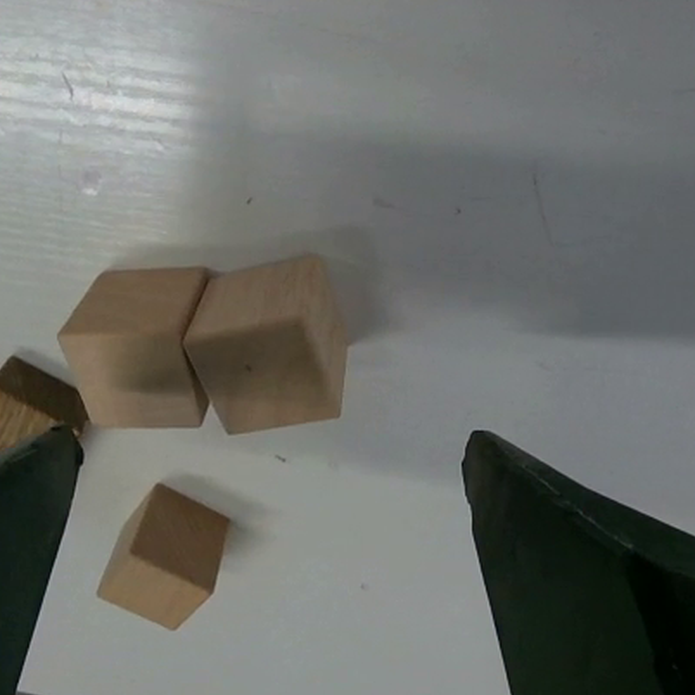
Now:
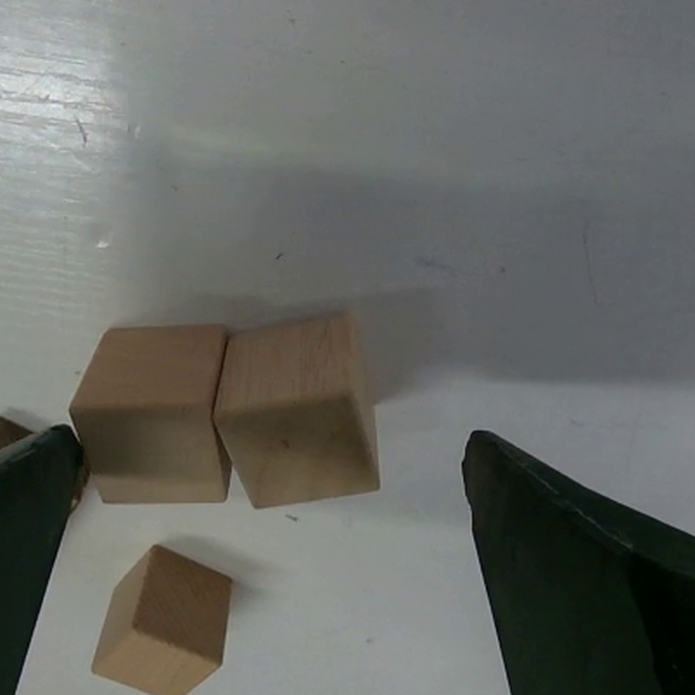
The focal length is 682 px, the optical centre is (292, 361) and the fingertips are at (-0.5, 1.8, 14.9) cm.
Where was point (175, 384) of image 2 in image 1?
[151, 314]
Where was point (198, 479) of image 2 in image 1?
[173, 402]
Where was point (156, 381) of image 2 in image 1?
[135, 312]
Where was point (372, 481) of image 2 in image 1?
[332, 408]
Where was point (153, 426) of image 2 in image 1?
[130, 351]
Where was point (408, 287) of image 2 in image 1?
[370, 229]
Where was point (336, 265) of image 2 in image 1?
[302, 209]
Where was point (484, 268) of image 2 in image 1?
[441, 211]
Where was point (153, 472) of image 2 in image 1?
[134, 396]
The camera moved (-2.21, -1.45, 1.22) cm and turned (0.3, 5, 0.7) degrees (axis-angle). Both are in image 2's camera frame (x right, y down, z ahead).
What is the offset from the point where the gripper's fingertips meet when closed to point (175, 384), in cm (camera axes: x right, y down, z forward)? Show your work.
Same point in image 1: (151, 314)
Lens distortion: small
With the camera's turn undone = (151, 314) rotated by (-0.3, -5, -0.7) degrees = (87, 319)
Parallax in x = 87 − 175 = -88 px
Pixels from centre = 87 − 292 = -205 px
Depth = (focal length × move right − pixels from centre × move ahead) / parallax = (682 × (-2.21) − (-205) × 1.22) / (-88) = (-1507.22 − (-250.1)) / (-88) = -1257.12 / (-88) = 14.3 cm
Right of the camera = (x − centre x) × depth / focal length = (175 − 292) × 14.3 / 682 = -2.5 cm
Down from the camera = (y − centre y) × depth / focal length = (384 − 361) × 14.3 / 682 = 0.5 cm
Offset = (right, down, depth) − fingertips = (-2.5, 0.5, 14.3) − (-0.5, 1.8, 14.9) = (-2.0, -1.3, -0.6) cm
Between the fingers? maybe
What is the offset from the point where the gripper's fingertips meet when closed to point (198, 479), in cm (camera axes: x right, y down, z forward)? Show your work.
Same point in image 1: (173, 402)
Lens distortion: small
With the camera's turn undone = (173, 402) rotated by (-0.3, -5, -0.7) degrees = (111, 408)
Parallax in x = 111 − 198 = -87 px
Pixels from centre = 111 − 292 = -181 px
Depth = (focal length × move right − pixels from centre × move ahead) / parallax = (682 × (-2.21) − (-181) × 1.22) / (-87) = (-1507.22 − (-220.82)) / (-87) = -1286.4 / (-87) = 14.8 cm
Right of the camera = (x − centre x) × depth / focal length = (198 − 292) × 14.8 / 682 = -2.0 cm
Down from the camera = (y − centre y) × depth / focal length = (479 − 361) × 14.8 / 682 = 2.6 cm
Offset = (right, down, depth) − fingertips = (-2.0, 2.6, 14.8) − (-0.5, 1.8, 14.9) = (-1.5, 0.8, -0.1) cm
Between the fingers? yes
